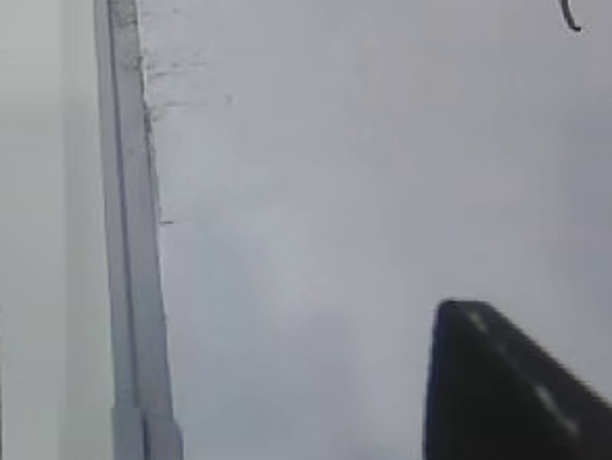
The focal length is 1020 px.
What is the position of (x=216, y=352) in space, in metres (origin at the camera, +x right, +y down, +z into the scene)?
(-0.029, 0.039, 0.338)

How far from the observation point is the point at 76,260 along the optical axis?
1.182 ft

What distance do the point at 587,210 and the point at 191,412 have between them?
0.496 ft

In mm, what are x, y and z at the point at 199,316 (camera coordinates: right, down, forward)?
(-35, 29, 345)

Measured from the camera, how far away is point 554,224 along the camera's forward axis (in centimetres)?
36.3

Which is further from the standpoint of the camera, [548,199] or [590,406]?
[548,199]

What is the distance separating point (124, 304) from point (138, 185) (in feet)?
0.158

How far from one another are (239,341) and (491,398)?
0.243 metres

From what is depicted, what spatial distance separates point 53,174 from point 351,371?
5.28 inches

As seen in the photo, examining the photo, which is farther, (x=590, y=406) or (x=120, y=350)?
(x=120, y=350)

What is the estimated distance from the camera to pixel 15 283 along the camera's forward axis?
355 millimetres

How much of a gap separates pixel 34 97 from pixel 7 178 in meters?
0.040

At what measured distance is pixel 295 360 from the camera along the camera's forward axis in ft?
1.103

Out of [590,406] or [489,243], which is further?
[489,243]

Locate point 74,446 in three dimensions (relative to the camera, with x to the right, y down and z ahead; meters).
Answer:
(-0.072, 0.067, 0.325)

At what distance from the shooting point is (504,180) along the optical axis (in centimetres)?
37.3

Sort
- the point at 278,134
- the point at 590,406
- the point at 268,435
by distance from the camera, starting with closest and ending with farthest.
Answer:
the point at 590,406, the point at 268,435, the point at 278,134

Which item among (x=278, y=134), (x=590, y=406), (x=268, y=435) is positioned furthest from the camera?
(x=278, y=134)

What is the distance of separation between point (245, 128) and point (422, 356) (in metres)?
0.109

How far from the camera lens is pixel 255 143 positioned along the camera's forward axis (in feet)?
1.256

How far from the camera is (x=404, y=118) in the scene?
0.389 metres

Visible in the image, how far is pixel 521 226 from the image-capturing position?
363 millimetres

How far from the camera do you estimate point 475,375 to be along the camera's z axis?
0.104 meters
